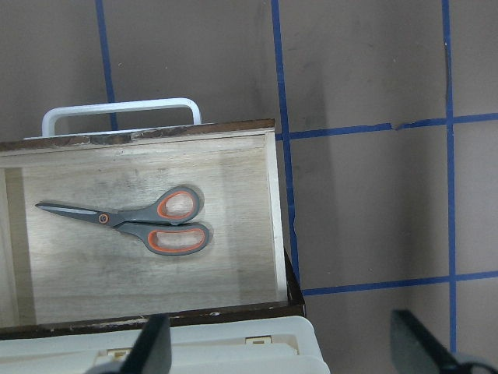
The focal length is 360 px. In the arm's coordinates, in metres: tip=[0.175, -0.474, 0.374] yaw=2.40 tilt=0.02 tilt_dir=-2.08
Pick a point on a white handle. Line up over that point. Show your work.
White handle: at (50, 117)
Spot straight below the gripper: (263, 221)
Offset right in the picture ~ -0.227 m
Offset up in the picture ~ 0.120 m
Picture right, in the arm's axes = (cos(yaw), sin(yaw)) = (cos(2.40), sin(2.40)) = (-0.737, 0.675)
Picture up, in the arm's axes = (-sin(yaw), cos(yaw)) = (-0.675, -0.737)
Move = offset right * picture right + offset up * picture up = -0.227 * (-0.737, 0.675) + 0.120 * (-0.675, -0.737) = (0.086, -0.242) m
New position = tip + move = (0.175, -0.474) + (0.086, -0.242) = (0.261, -0.716) m
Distance to move = sqrt(0.086**2 + (-0.242)**2) = 0.257 m
Already lined up (within 0.02 m)? 0.257 >= 0.02, so no
